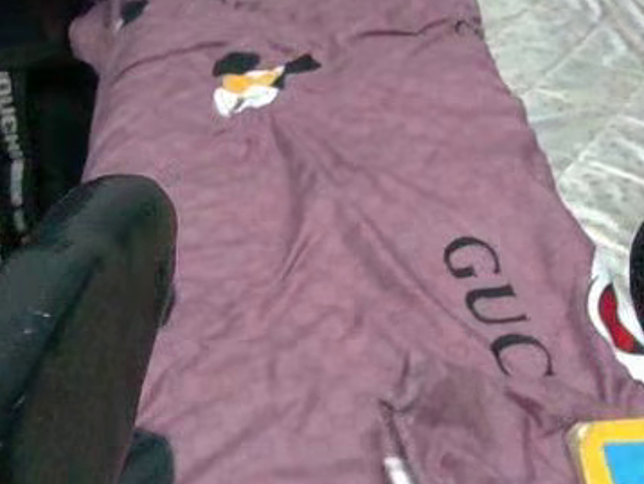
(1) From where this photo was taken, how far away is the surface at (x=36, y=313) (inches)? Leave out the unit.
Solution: 2.6
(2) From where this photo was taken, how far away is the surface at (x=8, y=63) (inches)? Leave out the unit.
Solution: 37.8
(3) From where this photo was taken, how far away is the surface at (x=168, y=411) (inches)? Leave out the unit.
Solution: 18.6
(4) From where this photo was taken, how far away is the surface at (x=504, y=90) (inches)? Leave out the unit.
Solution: 28.0
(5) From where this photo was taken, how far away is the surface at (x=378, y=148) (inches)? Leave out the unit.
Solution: 25.9
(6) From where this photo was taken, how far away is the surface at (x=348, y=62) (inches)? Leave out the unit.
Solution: 30.3
